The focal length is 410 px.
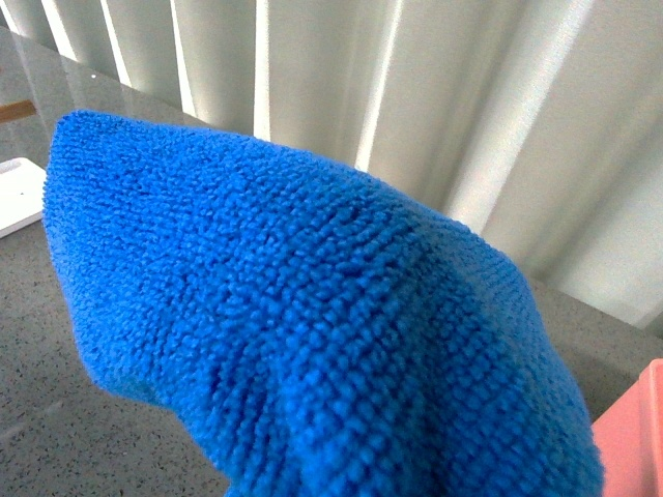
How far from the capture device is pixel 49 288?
389 millimetres

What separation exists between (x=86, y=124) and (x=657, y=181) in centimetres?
46.9

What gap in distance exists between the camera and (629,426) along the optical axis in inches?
10.79

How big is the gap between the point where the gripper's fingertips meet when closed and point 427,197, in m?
0.49

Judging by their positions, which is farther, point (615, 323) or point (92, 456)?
point (615, 323)

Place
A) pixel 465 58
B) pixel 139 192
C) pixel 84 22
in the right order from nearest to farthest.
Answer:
pixel 139 192 < pixel 465 58 < pixel 84 22

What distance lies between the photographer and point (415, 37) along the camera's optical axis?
41.0 centimetres

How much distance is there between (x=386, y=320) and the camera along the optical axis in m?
0.06

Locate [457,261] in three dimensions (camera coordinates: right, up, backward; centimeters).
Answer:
(2.5, -0.2, -8.1)

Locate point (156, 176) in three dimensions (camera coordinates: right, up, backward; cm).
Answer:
(-3.7, 1.6, -8.8)

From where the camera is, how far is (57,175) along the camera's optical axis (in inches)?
3.79

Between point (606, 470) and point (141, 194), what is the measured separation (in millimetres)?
338

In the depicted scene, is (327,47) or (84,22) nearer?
(327,47)

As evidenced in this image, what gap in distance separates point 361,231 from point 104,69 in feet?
2.85

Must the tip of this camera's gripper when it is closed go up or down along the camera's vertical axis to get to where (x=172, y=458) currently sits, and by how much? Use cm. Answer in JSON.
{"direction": "down", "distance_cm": 12.4}

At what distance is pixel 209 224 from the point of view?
0.08 m

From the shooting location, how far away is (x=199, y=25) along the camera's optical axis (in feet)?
1.82

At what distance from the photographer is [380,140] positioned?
1.627 feet

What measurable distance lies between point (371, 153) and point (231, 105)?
0.861 feet

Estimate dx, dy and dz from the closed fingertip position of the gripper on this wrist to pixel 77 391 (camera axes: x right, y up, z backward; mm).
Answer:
(-208, -86, -221)

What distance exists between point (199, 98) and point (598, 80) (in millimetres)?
526

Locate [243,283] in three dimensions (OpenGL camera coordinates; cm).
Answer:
(-1.5, -0.5, -6.9)

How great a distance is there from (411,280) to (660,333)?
52.0 centimetres

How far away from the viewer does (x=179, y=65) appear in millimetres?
606

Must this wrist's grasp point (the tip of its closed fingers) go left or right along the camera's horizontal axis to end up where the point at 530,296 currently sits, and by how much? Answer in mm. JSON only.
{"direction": "right", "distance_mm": 38}

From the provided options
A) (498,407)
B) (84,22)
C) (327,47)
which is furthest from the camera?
(84,22)
